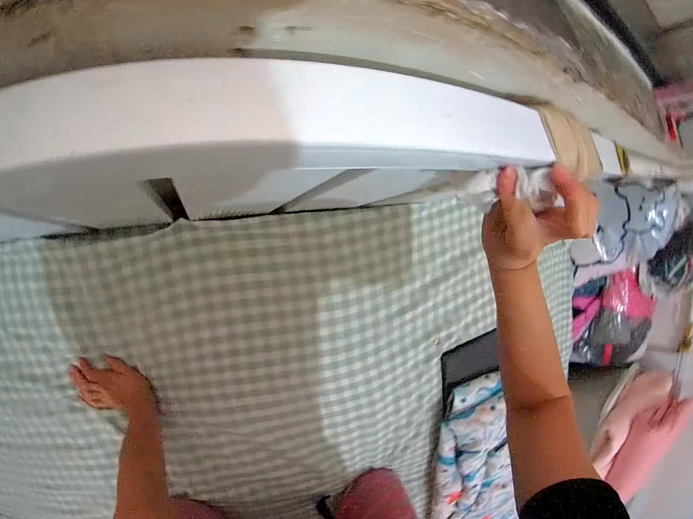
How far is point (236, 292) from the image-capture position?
48.4 centimetres

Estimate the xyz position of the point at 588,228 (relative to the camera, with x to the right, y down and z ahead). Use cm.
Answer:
(18.4, -1.9, 19.7)

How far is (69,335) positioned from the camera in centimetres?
37.3

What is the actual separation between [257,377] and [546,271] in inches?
30.73

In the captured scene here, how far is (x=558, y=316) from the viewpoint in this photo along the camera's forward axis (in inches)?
32.80

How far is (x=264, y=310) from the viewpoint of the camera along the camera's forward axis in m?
0.50

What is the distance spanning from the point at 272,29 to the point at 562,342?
1.09 meters

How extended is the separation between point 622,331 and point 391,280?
0.98 metres

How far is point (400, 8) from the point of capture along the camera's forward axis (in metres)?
0.11

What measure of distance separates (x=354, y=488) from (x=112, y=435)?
50.8cm

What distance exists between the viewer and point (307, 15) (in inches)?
4.55

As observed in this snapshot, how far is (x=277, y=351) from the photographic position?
511 mm

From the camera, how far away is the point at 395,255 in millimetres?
581

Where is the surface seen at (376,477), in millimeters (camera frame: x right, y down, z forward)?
(75, 492, 615)

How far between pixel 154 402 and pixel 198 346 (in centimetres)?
14.3

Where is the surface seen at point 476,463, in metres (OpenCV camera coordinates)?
(0.294, 0.459, 0.586)

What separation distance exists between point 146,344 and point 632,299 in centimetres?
136.6

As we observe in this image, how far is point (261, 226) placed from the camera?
0.48 metres

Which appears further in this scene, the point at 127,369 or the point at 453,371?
the point at 453,371
